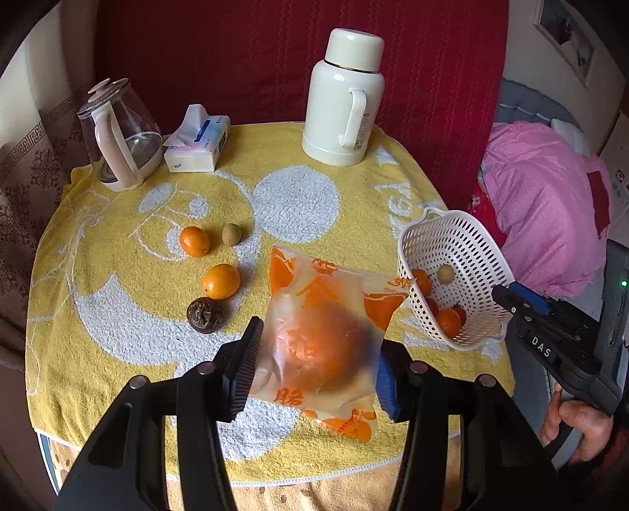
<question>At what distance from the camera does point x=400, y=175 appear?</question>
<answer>42.5 centimetres.</answer>
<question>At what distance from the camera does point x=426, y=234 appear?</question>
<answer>29.7 centimetres.</answer>
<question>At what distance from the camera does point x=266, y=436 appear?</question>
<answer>19.7 centimetres.</answer>
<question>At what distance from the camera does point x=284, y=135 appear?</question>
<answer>44.4 centimetres.</answer>
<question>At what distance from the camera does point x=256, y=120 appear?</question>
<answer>76.3 centimetres.</answer>
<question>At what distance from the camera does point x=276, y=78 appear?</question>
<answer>65.9 centimetres.</answer>
